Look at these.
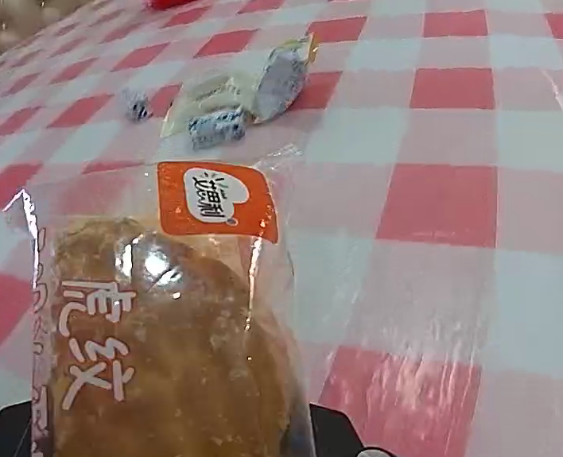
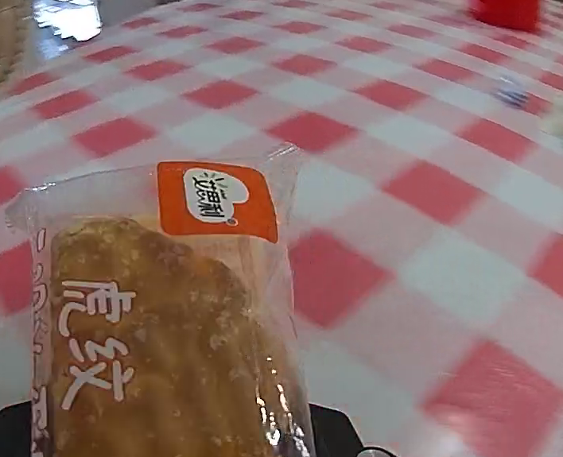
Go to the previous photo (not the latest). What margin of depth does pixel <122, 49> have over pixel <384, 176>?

The additional distance from the camera to pixel <122, 49>, beyond pixel <384, 176>, is 12.0 inches.

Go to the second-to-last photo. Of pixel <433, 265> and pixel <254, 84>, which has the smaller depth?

Comparing pixel <433, 265> and pixel <254, 84>, the smaller distance from the camera belongs to pixel <433, 265>.

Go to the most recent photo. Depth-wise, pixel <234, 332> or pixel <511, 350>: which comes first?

Depth-wise, of pixel <234, 332> and pixel <511, 350>, the nearer is pixel <234, 332>.

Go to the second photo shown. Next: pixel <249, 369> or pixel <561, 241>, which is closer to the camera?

The nearer to the camera, of pixel <249, 369> and pixel <561, 241>, is pixel <249, 369>.

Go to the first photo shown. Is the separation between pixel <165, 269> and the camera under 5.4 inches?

Yes

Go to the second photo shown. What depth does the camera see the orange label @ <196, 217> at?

The distance from the camera to the orange label @ <196, 217> is 4.0 inches.

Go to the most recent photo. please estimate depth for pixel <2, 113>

Pixel <2, 113> appears at a camera distance of 17.4 inches.

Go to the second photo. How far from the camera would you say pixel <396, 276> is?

Pixel <396, 276> appears at a camera distance of 9.9 inches.

